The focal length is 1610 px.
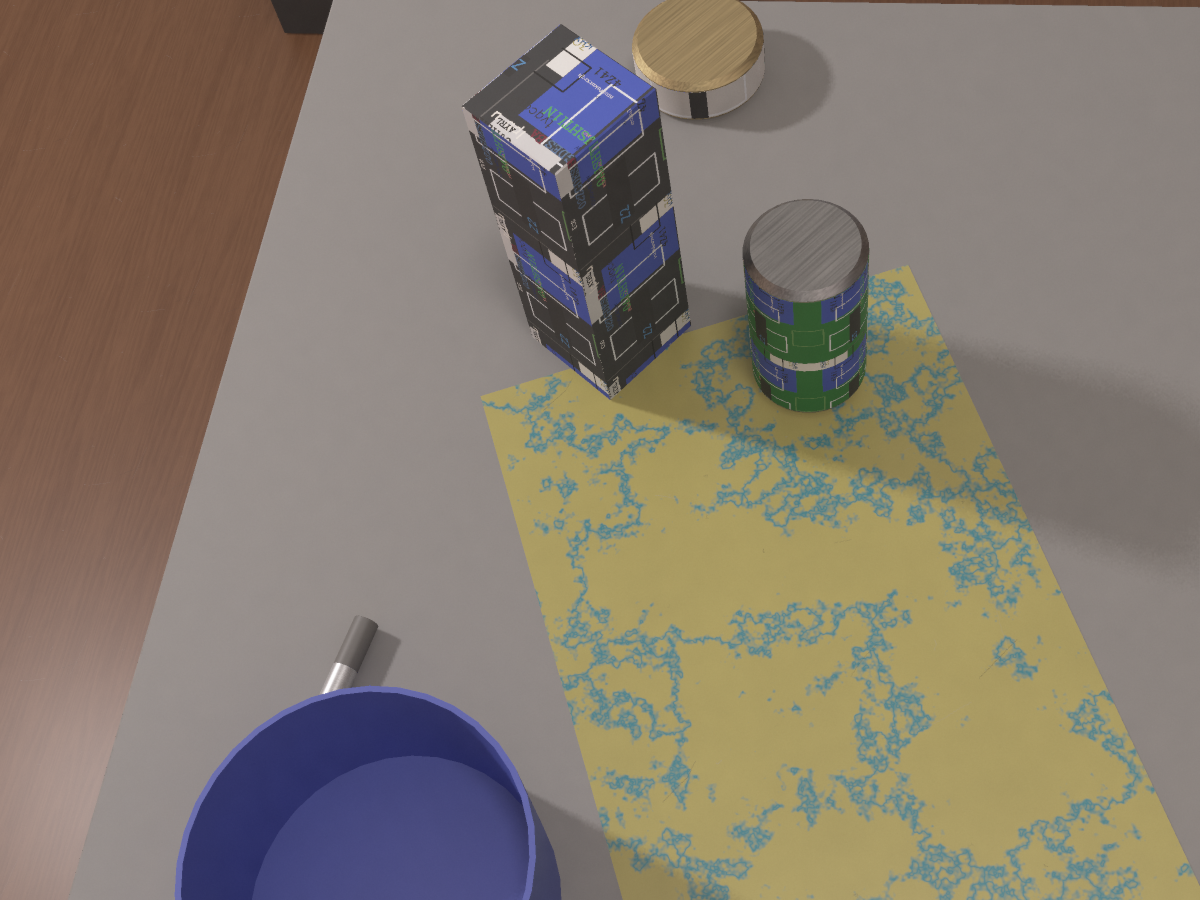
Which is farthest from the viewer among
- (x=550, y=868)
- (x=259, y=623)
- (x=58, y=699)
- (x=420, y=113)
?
(x=58, y=699)

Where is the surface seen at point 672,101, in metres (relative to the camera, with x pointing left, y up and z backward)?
(-0.047, 0.224, -1.031)

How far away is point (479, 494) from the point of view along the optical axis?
0.932 metres

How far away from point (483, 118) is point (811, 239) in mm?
183

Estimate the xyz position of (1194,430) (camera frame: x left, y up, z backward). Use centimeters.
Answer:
(-33.0, 1.1, -89.3)

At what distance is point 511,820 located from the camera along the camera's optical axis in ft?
2.731

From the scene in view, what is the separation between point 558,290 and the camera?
2.891ft

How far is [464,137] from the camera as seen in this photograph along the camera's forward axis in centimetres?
106.4

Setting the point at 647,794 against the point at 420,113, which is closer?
the point at 647,794

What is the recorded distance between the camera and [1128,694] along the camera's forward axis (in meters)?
0.826

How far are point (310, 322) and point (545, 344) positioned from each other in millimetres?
154

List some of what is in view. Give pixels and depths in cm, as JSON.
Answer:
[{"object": "box", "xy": [583, 206], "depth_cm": 80.1}, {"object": "can", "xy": [700, 56], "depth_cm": 102.5}]

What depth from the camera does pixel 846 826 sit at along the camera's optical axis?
81.2cm

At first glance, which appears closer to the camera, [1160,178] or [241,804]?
[241,804]

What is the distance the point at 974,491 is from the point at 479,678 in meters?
0.292

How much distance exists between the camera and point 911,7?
1.068 metres

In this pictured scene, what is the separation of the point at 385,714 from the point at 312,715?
3.7 cm

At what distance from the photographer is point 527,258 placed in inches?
34.75
